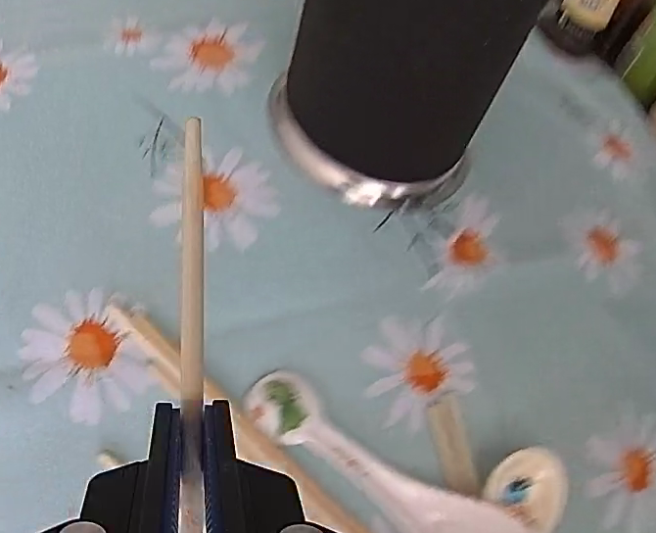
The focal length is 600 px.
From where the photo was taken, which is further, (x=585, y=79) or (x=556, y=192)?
(x=585, y=79)

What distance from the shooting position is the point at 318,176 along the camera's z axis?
0.31 m

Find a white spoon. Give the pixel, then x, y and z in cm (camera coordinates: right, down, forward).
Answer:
(341, 459), at (0.8, 8.0, 24.6)

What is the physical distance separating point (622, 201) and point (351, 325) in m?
0.22

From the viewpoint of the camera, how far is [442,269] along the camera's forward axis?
12.07 inches

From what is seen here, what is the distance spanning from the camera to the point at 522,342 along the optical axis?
0.30 metres

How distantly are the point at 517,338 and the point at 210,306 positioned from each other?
6.08 inches

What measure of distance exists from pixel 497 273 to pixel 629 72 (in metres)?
0.25

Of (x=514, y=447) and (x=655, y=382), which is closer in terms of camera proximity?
(x=514, y=447)

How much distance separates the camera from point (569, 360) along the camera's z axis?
0.30 metres

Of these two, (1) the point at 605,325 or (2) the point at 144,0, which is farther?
(2) the point at 144,0

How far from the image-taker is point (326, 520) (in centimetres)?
22.9

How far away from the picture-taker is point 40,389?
0.743 feet

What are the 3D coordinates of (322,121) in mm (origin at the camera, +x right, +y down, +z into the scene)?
(-1, -72, 297)

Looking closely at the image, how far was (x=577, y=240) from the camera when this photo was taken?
13.48 inches

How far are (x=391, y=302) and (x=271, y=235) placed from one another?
0.07 m

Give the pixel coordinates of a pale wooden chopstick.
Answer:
(191,253)

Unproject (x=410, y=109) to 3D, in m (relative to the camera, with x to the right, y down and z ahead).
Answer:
(0.039, -0.070, 0.267)

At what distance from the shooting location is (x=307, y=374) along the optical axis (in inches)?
10.26

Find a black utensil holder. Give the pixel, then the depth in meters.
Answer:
[429, 8], 0.219 meters

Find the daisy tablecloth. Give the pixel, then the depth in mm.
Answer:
[341,263], 294 mm
